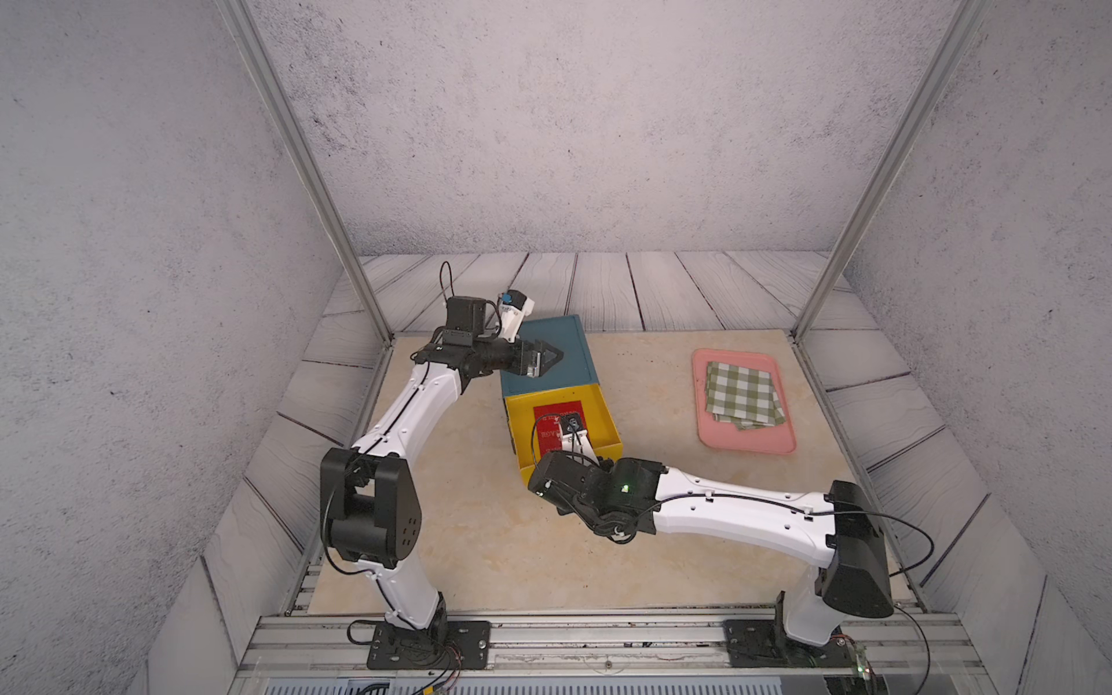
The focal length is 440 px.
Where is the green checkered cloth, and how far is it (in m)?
(742, 397), 1.075 m
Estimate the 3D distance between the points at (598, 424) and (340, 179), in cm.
75.3
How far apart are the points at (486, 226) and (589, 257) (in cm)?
25.8
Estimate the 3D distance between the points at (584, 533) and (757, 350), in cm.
69.5
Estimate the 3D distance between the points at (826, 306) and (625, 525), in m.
0.969
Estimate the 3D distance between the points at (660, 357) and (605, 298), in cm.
21.8
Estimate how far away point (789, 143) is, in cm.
88.8
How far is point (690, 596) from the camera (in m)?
0.803
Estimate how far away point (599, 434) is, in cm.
84.4
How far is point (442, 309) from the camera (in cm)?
121.1
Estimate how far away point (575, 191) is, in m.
0.961
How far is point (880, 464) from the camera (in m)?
0.963
